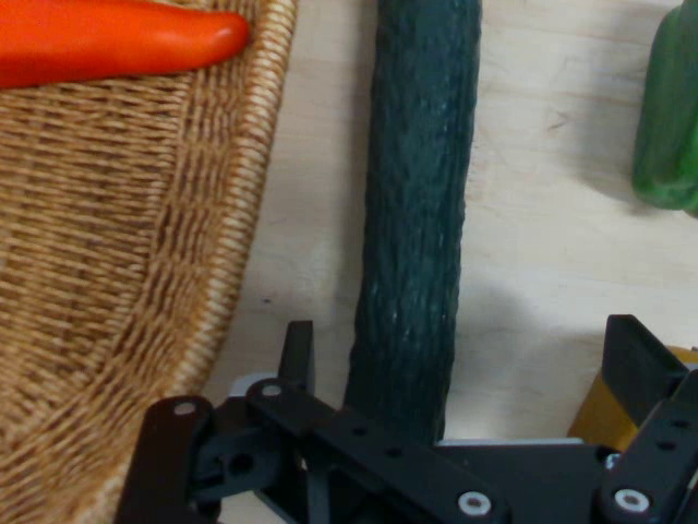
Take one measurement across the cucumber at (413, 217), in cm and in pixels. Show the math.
Physical size ≈ 3.2 cm
Edges: (367, 214), (463, 222)
Size in the image = √((463 - 367)² + (222 - 214)²) = 96 px
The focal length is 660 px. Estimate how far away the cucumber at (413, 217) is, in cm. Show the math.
Distance = focal length × physical size / size in the image = 660 × 3.2 / 96 = 22.0 cm
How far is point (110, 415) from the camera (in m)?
0.225
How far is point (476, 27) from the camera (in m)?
0.228
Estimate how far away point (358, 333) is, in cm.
21.9
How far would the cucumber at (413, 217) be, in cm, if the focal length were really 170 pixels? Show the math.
Distance = focal length × physical size / size in the image = 170 × 3.2 / 96 = 5.7 cm
